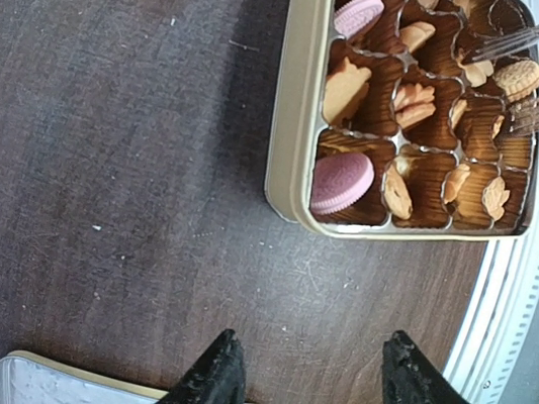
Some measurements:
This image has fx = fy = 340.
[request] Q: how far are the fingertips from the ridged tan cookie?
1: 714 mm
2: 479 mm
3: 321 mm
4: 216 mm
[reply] 4
